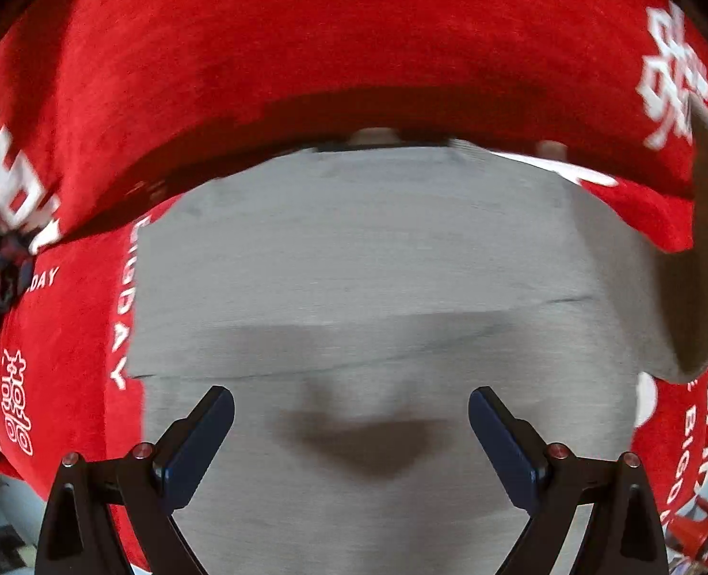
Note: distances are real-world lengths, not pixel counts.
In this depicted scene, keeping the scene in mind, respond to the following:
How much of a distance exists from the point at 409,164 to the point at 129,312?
314mm

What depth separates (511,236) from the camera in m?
0.216

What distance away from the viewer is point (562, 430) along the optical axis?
0.514 feet

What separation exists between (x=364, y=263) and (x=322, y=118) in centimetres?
12.7

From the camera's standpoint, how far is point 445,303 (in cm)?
20.5

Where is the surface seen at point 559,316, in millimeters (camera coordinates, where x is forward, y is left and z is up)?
(192, -163, -21)

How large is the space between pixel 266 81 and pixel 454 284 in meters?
0.203

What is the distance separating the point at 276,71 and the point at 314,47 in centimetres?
3.2

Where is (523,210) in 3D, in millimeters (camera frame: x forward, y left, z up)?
(223, -149, 69)

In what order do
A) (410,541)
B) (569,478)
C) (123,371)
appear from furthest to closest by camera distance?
(123,371) > (410,541) > (569,478)

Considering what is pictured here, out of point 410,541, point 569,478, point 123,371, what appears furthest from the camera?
point 123,371

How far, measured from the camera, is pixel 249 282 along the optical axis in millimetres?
222

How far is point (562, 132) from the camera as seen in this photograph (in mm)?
197

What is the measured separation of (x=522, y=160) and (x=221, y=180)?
30.4 centimetres

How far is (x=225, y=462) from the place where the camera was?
0.574 ft

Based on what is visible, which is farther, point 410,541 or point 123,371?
point 123,371

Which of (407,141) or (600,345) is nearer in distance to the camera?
(600,345)

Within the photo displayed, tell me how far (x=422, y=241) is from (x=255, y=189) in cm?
15.3

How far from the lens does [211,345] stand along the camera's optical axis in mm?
209

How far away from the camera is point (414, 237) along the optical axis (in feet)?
0.727

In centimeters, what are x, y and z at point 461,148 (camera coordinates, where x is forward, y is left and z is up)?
(24.2, -10.0, 13.1)

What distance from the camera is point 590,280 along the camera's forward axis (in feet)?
0.651
